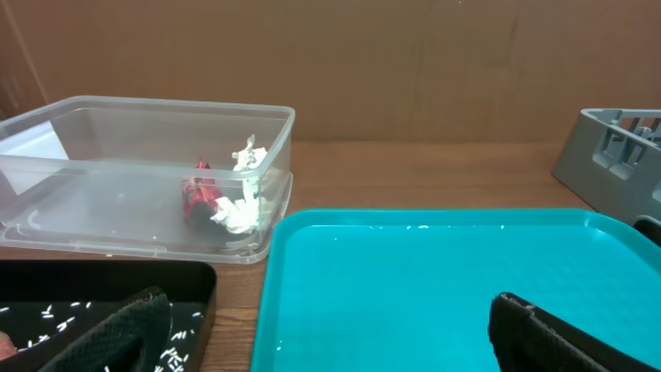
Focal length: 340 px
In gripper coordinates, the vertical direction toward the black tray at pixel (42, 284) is down.
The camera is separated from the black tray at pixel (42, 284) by 28 centimeters.
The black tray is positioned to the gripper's left.
